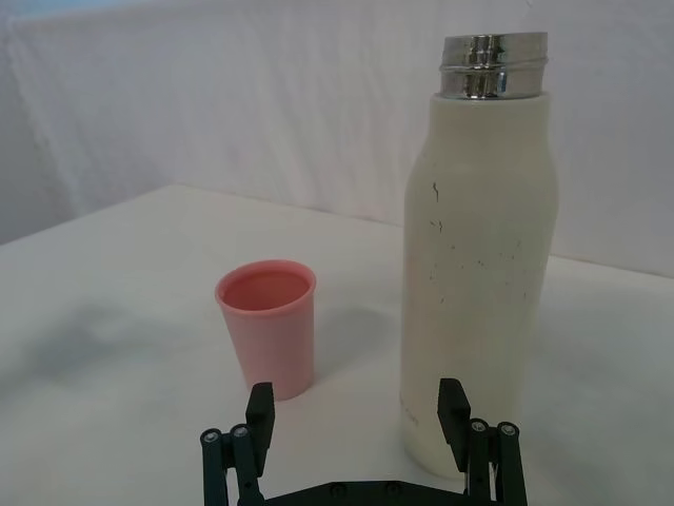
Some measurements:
| proximity winner point (621,343) vs the thermos at (478,264) | thermos at (478,264) |
| the cup lid at (270,327) depth (from camera) (cm) | 25.7 |
| distance camera to point (394,446) (cm) | 25.8 |
| distance camera to point (458,209) (cm) | 17.6 |
| point (434,128) camera range (cm) | 17.8 |
| point (517,228) depth estimate (cm) | 17.1 |
